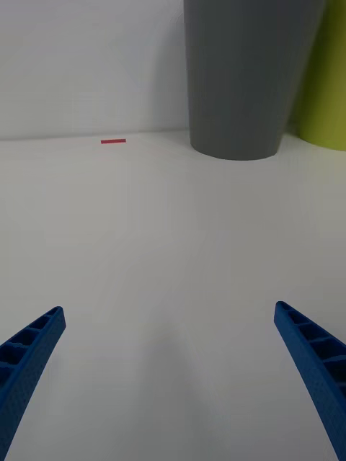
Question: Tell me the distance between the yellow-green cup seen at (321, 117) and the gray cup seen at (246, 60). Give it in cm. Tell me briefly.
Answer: Roughly 20.3 centimeters.

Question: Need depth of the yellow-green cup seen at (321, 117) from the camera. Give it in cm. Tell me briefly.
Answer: 48.3 centimeters from the camera.

